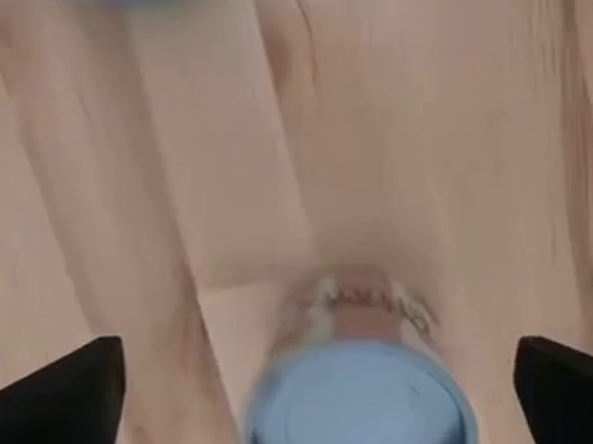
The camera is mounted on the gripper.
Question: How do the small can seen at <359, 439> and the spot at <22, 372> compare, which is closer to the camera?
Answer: The small can seen at <359, 439>.

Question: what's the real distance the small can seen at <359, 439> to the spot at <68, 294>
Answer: Approximately 12.4 cm.

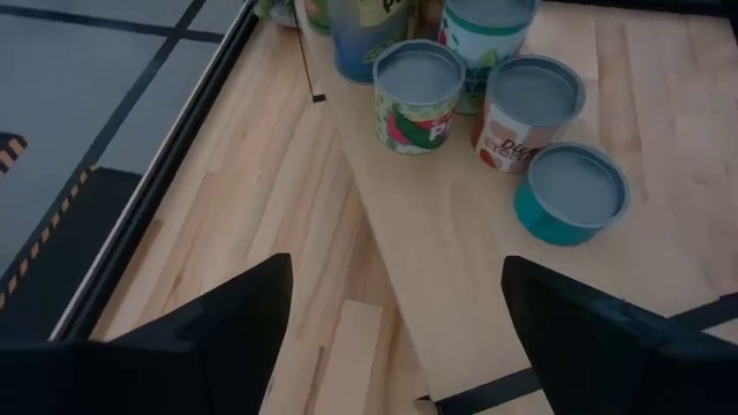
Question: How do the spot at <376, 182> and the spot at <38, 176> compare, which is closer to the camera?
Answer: The spot at <376, 182>.

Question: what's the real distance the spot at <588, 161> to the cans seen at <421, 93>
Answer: Approximately 12.5 cm.

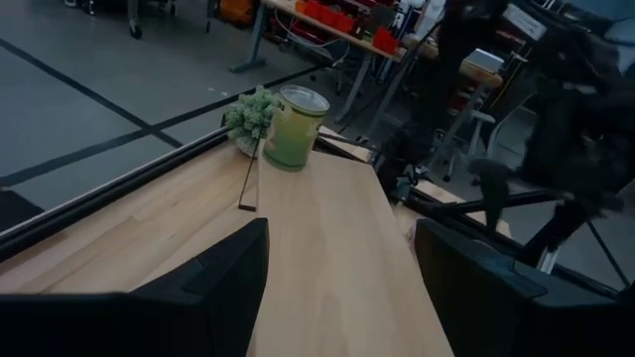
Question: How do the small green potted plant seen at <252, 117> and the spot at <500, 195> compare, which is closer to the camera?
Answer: The spot at <500, 195>.

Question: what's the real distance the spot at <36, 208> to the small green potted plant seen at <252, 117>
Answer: Approximately 139.5 cm.

